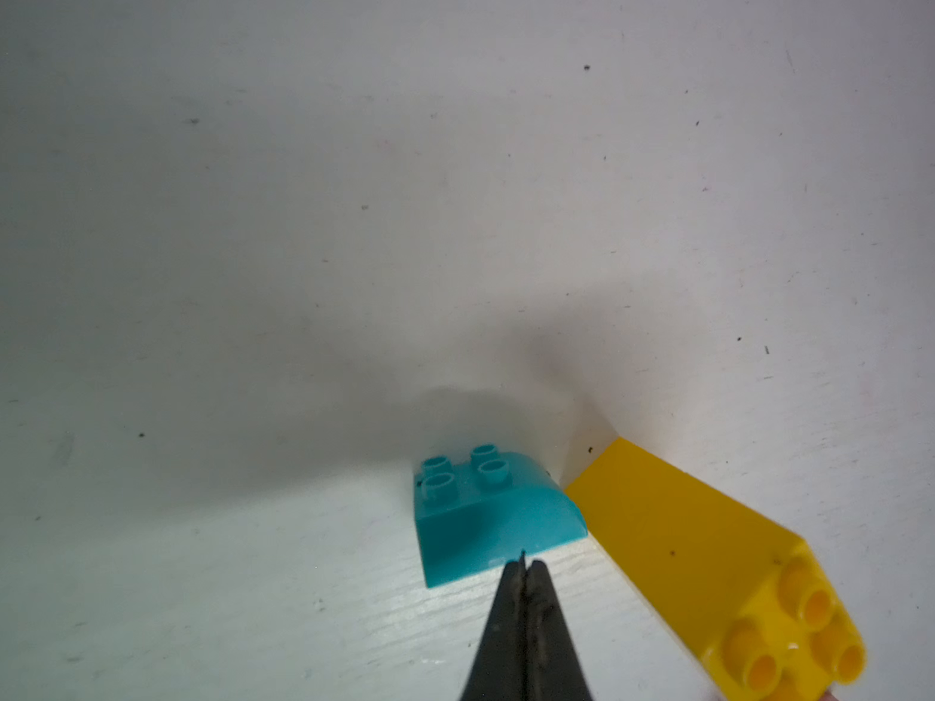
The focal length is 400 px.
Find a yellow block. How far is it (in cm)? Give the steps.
Pixel: (732, 578)
Edge pixels: (664, 619), (780, 526)
Apparent span = sqrt((780 - 664)**2 + (619 - 526)**2) = 149 px
Real span ~ 3.2 cm
Distance = focal length * real span / apparent span = 400 * 3.2 / 149 = 8.6 cm
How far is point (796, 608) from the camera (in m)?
0.081
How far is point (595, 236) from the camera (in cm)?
14.6
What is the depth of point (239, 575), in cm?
12.3
